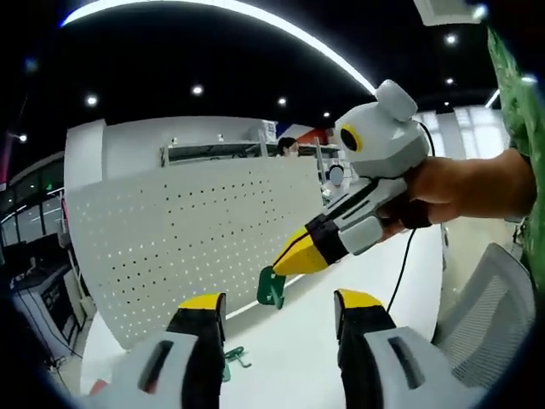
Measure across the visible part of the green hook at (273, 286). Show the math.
Real span ≈ 2.5 cm
Edge pixels: (258, 285), (284, 288)
Apparent span = √((284 − 258)² + (288 − 285)²) = 26 px
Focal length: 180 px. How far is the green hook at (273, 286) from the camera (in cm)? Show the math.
Distance = focal length × real span / apparent span = 180 × 2.5 / 26 = 17.3 cm
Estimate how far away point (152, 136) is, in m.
2.126
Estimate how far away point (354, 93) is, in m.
3.227
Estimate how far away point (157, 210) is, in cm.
29.4
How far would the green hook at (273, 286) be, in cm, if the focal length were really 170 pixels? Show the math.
Distance = focal length × real span / apparent span = 170 × 2.5 / 26 = 16.3 cm
